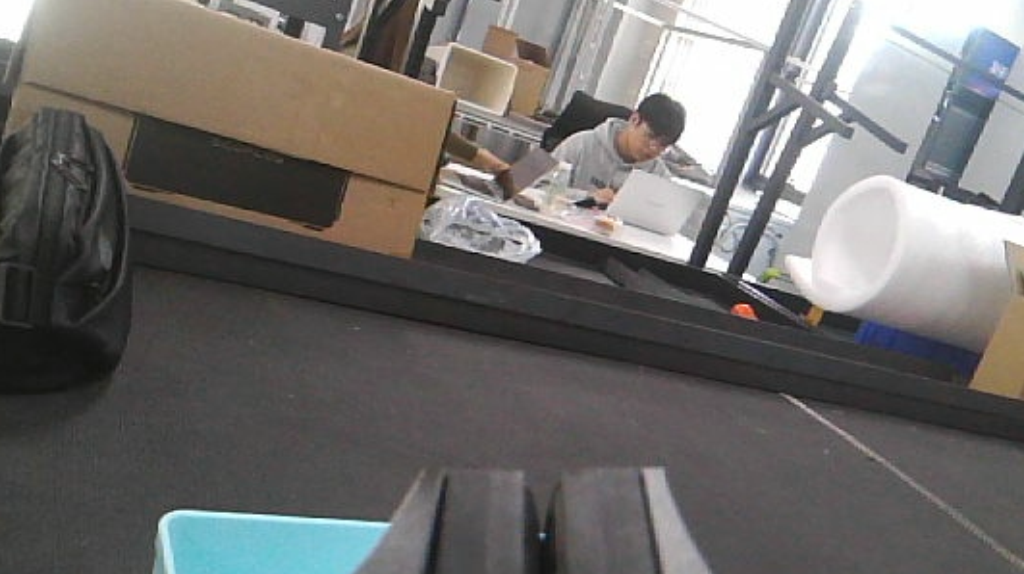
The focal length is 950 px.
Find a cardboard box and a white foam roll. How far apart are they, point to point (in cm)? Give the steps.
Cardboard box: pixel (238, 89), depth ≈ 110.0 cm
White foam roll: pixel (951, 255), depth ≈ 207.3 cm
Gap across the image ≈ 126.8 cm
Depth gap = 207.3 − 110.0 = 97.3 cm
Total distance = √(gap across the image² + depth gap²) = √(126.8² + 97.3²) = 159.8 cm
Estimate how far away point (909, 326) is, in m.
2.108
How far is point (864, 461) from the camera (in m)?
1.341
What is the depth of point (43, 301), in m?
0.720
